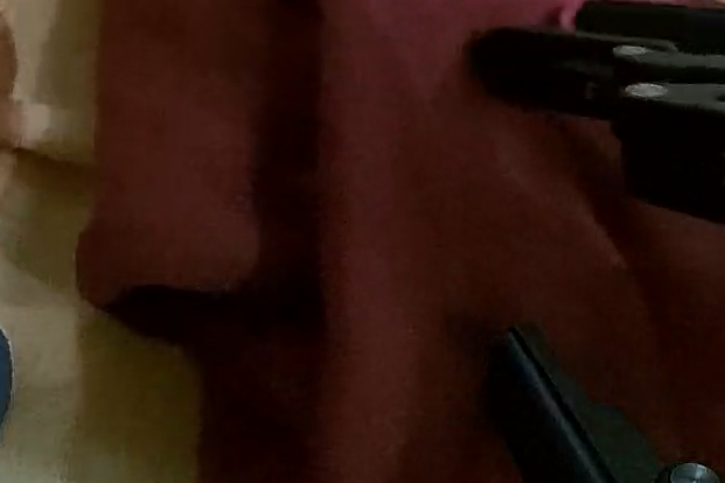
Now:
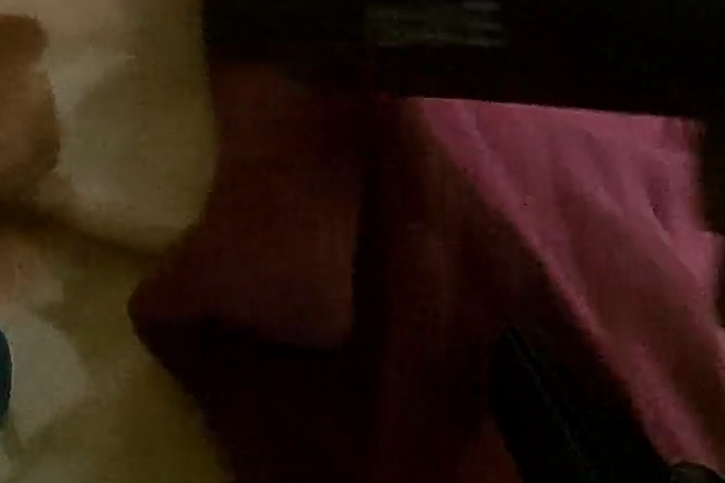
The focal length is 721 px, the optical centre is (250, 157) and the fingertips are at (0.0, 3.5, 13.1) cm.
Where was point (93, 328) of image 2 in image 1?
[51, 243]
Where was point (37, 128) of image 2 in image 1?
out of view
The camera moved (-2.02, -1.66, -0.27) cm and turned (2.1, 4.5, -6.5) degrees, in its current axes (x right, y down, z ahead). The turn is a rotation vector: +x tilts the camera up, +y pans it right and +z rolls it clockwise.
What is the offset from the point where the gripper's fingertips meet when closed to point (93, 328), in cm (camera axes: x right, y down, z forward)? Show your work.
Same point in image 1: (51, 243)
Lens distortion: small
Corrected for the turn = (51, 243) rotated by (-2.1, -4.5, 6.5) degrees = (-23, 245)
Shift in x = -23 - 93 = -116 px
Pixels from centre = -23 - 250 = -273 px
Depth = (focal length · move right - pixels from centre · move ahead) / shift = (721 · (-2.02) - (-273) · (-0.27)) / (-116) = (-1456.42 - 73.71) / (-116) = -1530.13 / (-116) = 13.2 cm
Right of the camera = (x - centre x) · depth / focal length = (93 - 250) · 13.2 / 721 = -2.9 cm
Down from the camera = (y - centre y) · depth / focal length = (328 - 157) · 13.2 / 721 = 3.1 cm
Offset = (right, down, depth) - fingertips = (-2.9, 3.1, 13.2) - (0.0, 3.5, 13.1) = (-2.9, -0.4, 0.1) cm
Is that point where the fingertips would close? maybe
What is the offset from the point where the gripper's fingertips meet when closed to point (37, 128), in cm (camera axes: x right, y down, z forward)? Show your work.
Same point in image 1: out of view, so can't triangulate
Depth ≈ 14.9 cm
Right of the camera = (x - centre x) · depth / focal length = (37 - 250) · 14.9 / 721 = -4.4 cm
Down from the camera = (y - centre y) · depth / focal length = (128 - 157) · 14.9 / 721 = -0.6 cm
Offset = (right, down, depth) - fingertips = (-4.4, -0.6, 14.9) - (0.0, 3.5, 13.1) = (-4.4, -4.1, 1.8) cm
Is that point where the fingertips would close? no
